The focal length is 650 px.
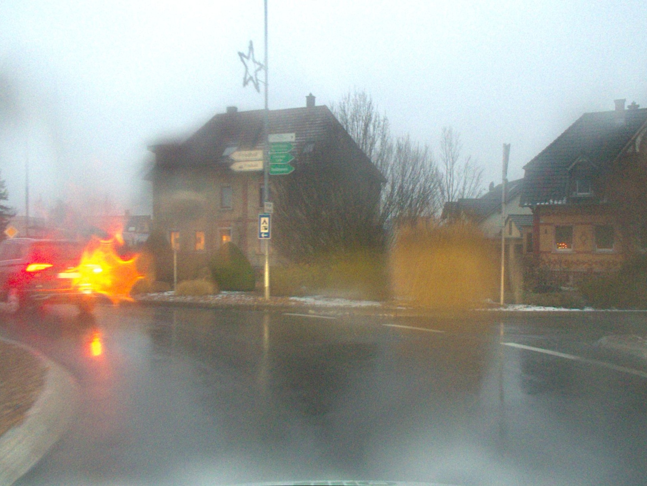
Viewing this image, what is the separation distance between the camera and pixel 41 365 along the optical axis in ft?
22.9

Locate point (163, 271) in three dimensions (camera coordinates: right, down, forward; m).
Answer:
(-5.70, 0.99, 23.22)

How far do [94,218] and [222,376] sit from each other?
30.6m

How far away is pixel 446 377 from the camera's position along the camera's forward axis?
16.0 meters

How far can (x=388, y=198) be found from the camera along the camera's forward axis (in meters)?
22.7

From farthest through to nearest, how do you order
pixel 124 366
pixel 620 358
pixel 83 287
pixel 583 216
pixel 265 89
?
pixel 583 216 > pixel 265 89 > pixel 83 287 > pixel 620 358 > pixel 124 366

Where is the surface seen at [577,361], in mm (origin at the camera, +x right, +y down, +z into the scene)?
(3528, 1567, 9137)

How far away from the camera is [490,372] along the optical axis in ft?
53.4

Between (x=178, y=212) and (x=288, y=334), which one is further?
(x=178, y=212)

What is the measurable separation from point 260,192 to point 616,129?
29.2m

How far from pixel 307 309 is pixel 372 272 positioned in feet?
10.2

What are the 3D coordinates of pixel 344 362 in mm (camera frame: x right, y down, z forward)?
(282, 1506, 8684)

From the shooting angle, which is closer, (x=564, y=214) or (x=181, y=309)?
(x=181, y=309)

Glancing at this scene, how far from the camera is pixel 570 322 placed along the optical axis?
1581 centimetres

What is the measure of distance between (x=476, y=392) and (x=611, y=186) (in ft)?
32.8

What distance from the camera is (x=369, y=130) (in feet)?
81.0

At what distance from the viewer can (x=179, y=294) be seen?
62.8ft

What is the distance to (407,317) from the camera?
15.3m

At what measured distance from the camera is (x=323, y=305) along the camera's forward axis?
52.4 feet

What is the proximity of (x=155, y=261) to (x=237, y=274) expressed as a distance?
10.6 feet

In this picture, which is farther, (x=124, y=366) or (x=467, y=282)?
(x=467, y=282)

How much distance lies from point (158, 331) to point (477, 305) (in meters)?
14.2

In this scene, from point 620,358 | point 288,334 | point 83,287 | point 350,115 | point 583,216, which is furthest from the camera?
point 583,216
